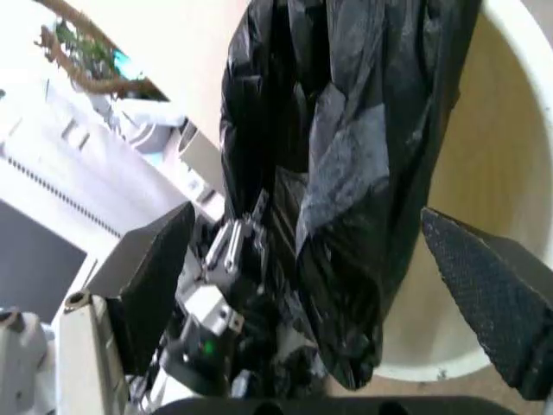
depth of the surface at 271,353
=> 0.890 metres
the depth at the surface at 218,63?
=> 0.629 metres
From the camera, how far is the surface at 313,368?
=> 0.765 metres
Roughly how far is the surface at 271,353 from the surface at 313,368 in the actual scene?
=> 0.170 metres
